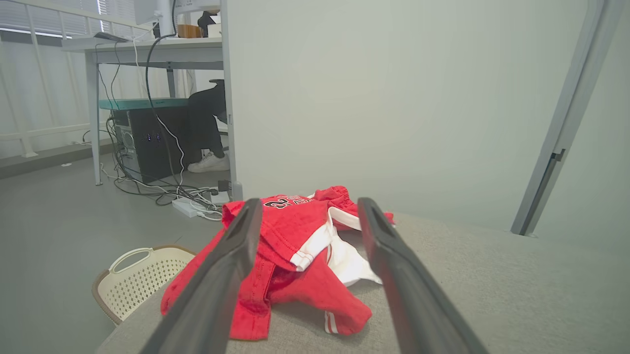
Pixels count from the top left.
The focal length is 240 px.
(1) Please compare the desk at x=184, y=56 and the spot at pixel x=440, y=51 and say which is nearer to the camera.
Solution: The spot at pixel x=440, y=51.
(2) How far into the scene is the spot at pixel x=289, y=286, counting from the camera?
Solution: Around 247 mm.
(3) I want the depth gap: how far behind the spot at pixel x=537, y=243 is the spot at pixel x=65, y=130?
Solution: Around 1511 mm.
(4) From this vantage point, how far off is the spot at pixel x=545, y=270?
Solution: Around 335 mm.
(5) Of the spot at pixel x=299, y=216 and the spot at pixel x=532, y=111, which is a longer way from the camera?
Solution: The spot at pixel x=532, y=111.
